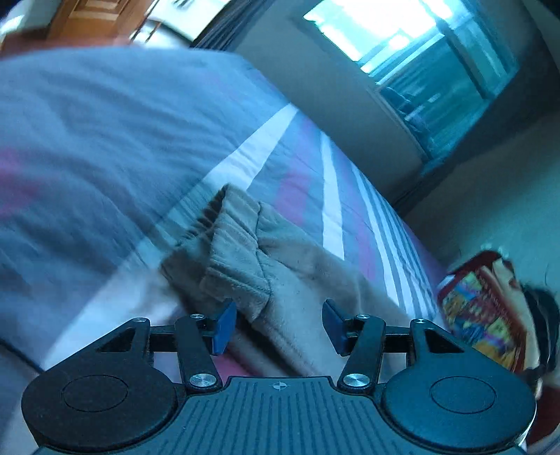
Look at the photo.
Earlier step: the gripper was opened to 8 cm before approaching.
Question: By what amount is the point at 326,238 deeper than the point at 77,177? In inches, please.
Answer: 11.0 inches

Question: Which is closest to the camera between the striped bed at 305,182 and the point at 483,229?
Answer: The striped bed at 305,182

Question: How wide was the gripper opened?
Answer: It was opened to 8 cm.

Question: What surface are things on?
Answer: They are on a surface covered with striped fabric, which looks like a bed.

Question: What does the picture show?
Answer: A crumpled grey garment lies on striped fabric, with a dark shape like a game controller in the foreground and a bright window behind.

